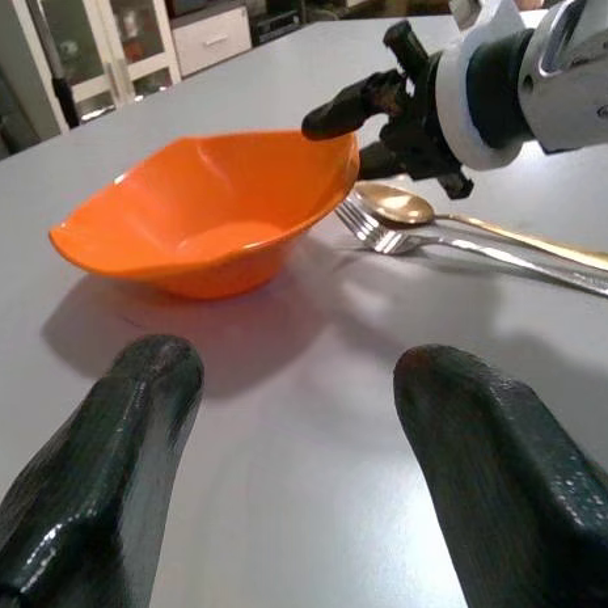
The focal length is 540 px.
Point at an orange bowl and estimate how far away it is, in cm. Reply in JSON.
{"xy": [203, 222], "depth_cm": 39.0}
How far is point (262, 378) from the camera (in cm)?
26.0
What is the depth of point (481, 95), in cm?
23.0
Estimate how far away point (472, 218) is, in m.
0.351
